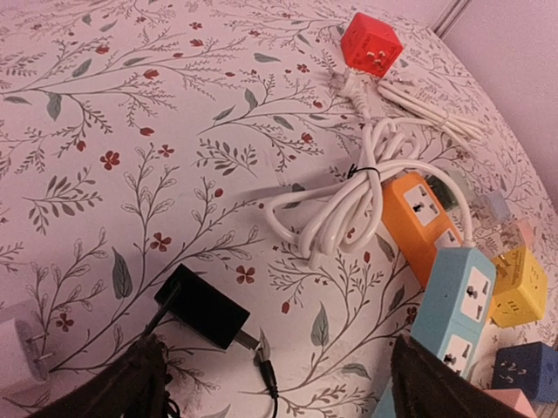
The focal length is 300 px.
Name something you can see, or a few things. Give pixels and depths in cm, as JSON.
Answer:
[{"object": "floral worktop", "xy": [131, 131], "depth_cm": 22.1}, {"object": "small black plug adapter", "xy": [206, 313], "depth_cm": 16.5}]

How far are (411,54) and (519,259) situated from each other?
40.3 cm

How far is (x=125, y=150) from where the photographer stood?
0.696 feet

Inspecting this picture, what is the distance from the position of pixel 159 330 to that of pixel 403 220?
0.204 metres

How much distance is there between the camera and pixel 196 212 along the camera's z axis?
209mm

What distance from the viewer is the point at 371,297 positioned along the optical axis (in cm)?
22.1

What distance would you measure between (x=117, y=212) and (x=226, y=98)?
14.6cm

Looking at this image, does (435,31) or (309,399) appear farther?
(435,31)

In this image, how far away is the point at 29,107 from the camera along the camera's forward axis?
19.8cm

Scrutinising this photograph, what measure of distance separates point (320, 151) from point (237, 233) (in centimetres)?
11.5

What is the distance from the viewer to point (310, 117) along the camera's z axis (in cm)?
28.9

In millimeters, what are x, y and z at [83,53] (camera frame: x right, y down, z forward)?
(-205, -161, 242)

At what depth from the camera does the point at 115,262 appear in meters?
0.175

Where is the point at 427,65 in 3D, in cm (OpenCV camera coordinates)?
(27.8, -25.7, 45.8)

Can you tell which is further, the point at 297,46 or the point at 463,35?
the point at 463,35

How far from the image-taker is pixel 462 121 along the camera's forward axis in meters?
0.331

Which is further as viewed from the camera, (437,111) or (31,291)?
(437,111)

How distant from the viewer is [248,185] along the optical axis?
0.761 ft
